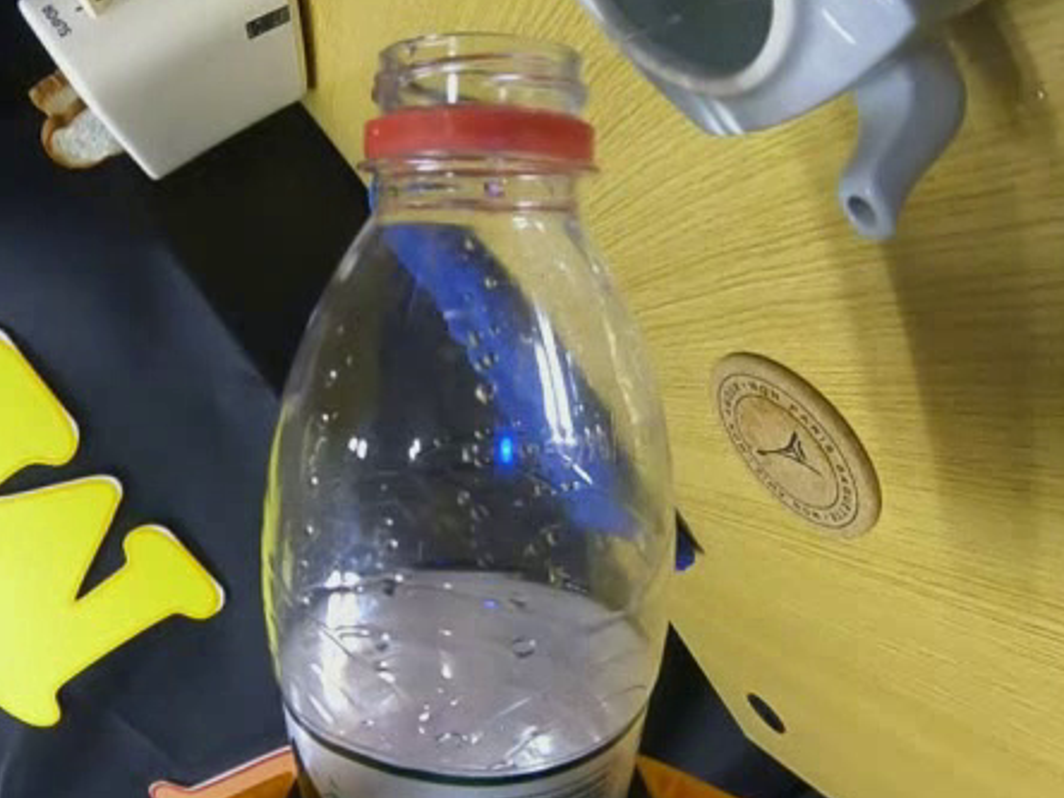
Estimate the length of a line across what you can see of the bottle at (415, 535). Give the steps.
Real size ≈ 5.1 cm
Opposite edges: (267, 535), (672, 535)
Size in pixels = 672 - 267 = 405 px
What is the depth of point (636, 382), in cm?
9.3
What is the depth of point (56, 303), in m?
0.59
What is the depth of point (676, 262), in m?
0.28
